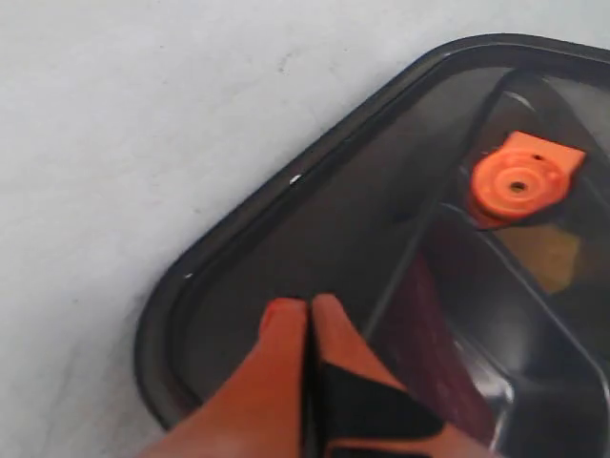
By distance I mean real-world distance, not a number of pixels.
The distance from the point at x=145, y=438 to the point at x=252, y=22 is 0.174 meters.
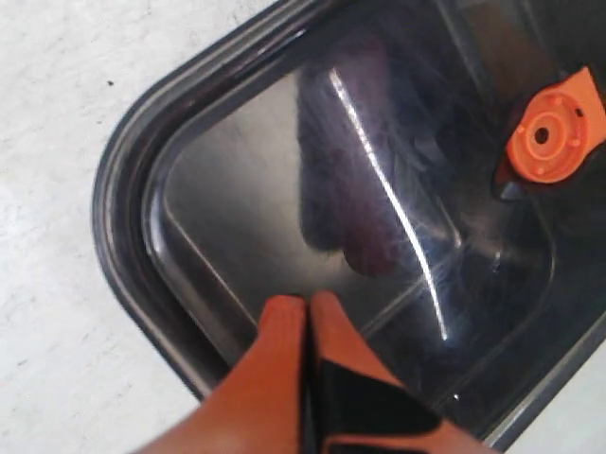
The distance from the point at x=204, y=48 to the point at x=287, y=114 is 0.039 meters.
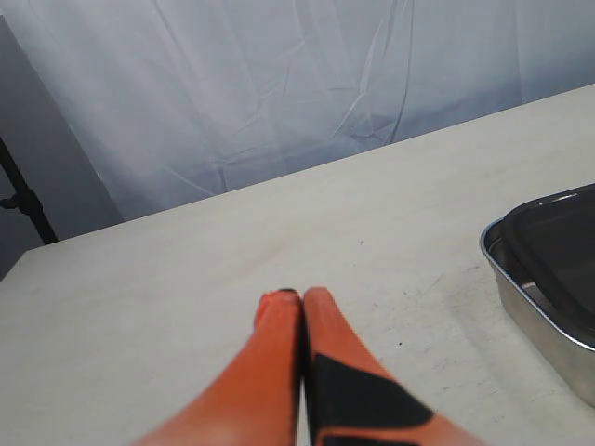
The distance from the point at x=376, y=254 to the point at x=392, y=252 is 0.017 meters.
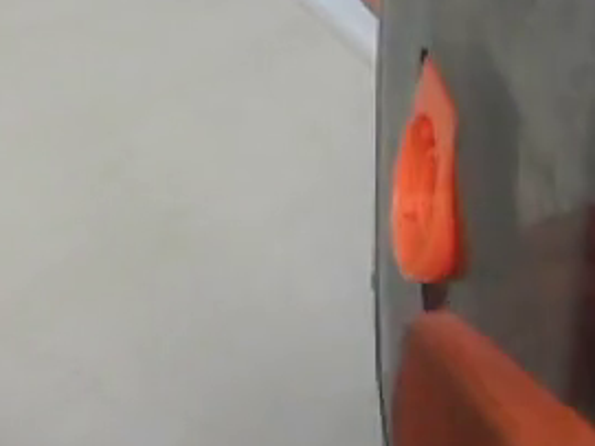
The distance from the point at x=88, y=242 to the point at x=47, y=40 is 0.173 meters.
